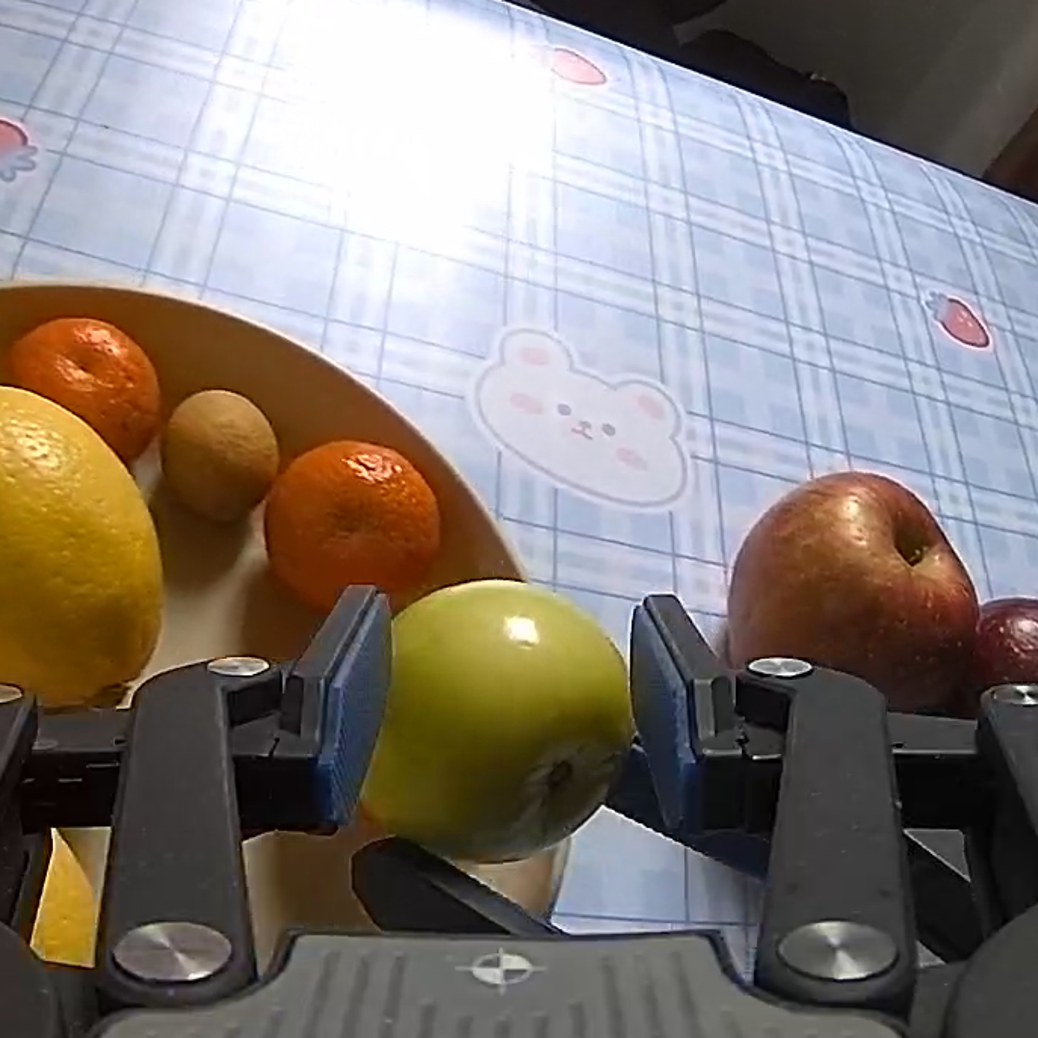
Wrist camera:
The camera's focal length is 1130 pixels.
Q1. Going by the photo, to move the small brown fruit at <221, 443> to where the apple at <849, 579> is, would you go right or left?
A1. Right.

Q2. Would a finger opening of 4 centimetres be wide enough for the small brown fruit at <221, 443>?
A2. Yes.

